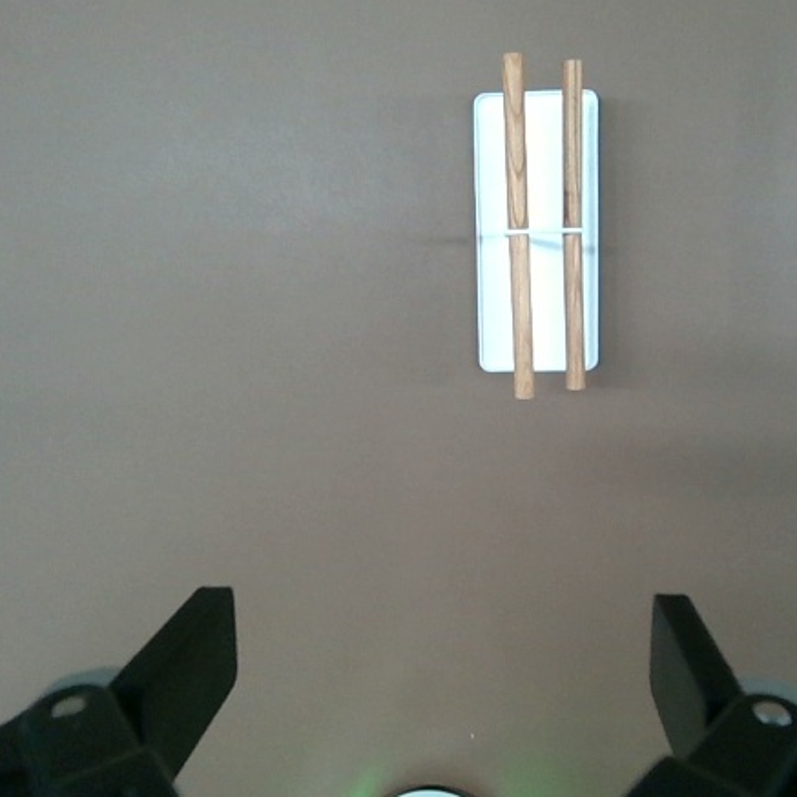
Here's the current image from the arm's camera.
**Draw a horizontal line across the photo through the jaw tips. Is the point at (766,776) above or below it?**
below

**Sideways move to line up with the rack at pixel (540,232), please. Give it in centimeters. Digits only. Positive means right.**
4.8

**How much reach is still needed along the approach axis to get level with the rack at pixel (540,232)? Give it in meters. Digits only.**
0.377

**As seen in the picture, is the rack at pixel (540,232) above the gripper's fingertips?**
yes

